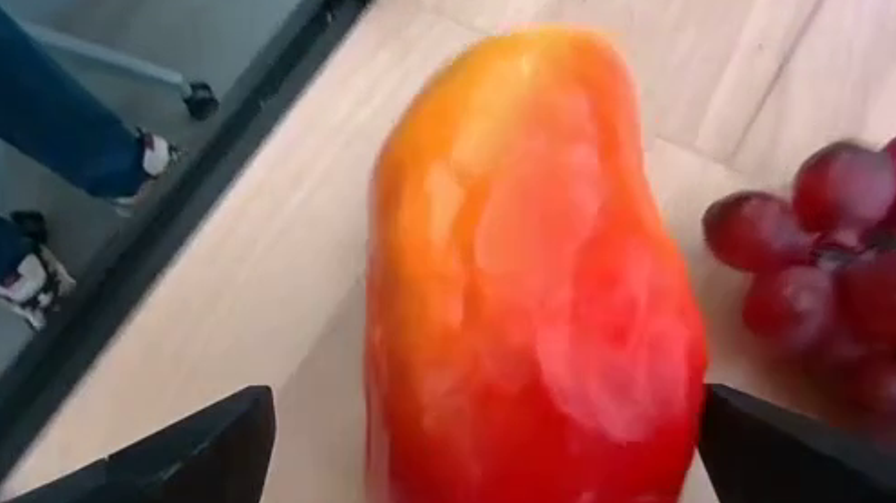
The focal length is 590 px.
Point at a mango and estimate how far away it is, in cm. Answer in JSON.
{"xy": [533, 332], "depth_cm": 8.5}
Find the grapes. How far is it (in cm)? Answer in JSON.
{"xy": [875, 288], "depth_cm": 10.6}
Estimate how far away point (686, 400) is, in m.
0.089
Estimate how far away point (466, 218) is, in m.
0.091
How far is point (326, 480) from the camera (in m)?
0.135
